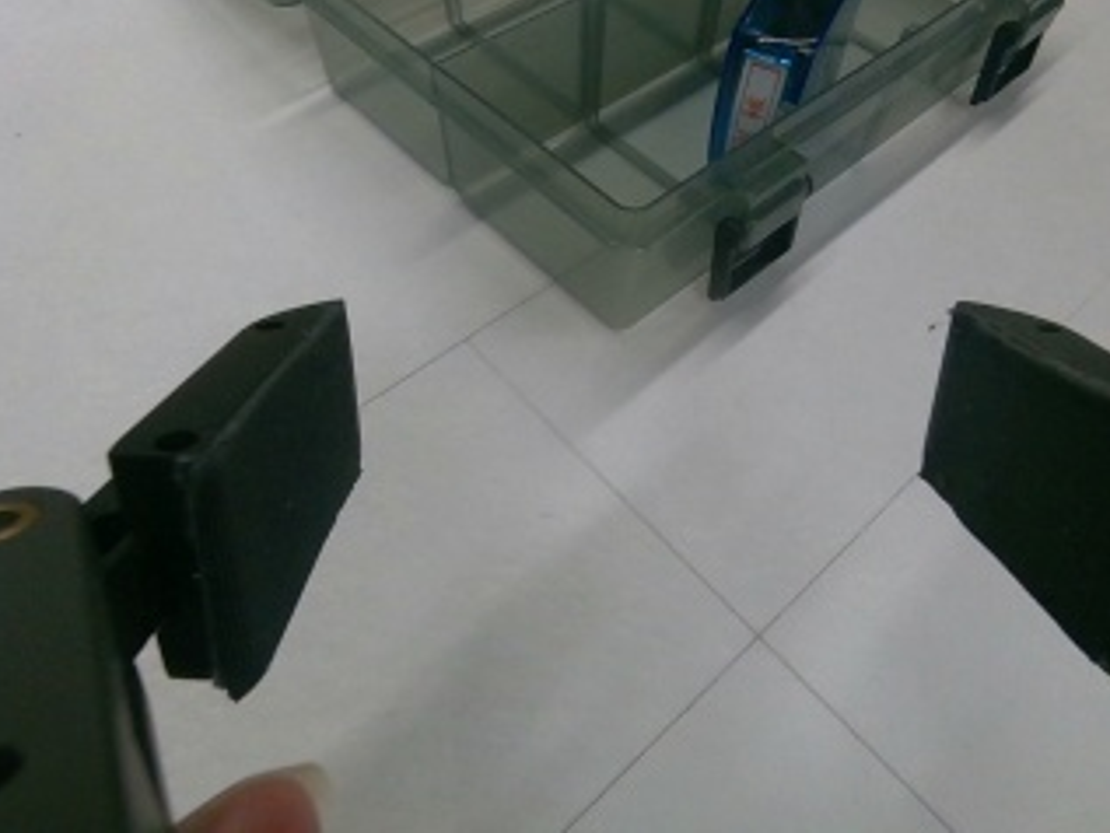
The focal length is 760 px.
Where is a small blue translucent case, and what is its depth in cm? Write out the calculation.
Position in the image: (782, 57)
Opposite edges: (726, 59), (820, 87)
Size in the image = √((820 − 726)² + (87 − 59)²) = 98 px
True size ≈ 2.4 cm
Depth = focal length × true size ÷ size in the image = 760 × 2.4 ÷ 98 = 18.6 cm
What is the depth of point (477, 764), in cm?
13.2
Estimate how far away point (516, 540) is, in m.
0.15
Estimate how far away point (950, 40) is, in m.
0.20
